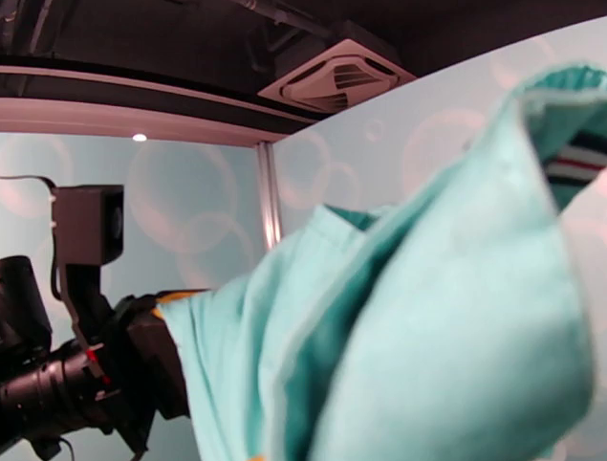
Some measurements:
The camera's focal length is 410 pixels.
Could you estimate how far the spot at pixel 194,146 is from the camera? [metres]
Its depth is about 0.89 metres.
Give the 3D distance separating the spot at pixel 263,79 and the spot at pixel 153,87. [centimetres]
Close to 97 centimetres.
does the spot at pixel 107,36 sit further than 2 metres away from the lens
yes
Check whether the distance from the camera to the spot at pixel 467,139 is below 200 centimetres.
yes
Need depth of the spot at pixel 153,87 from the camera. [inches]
Estimated at 98 inches.
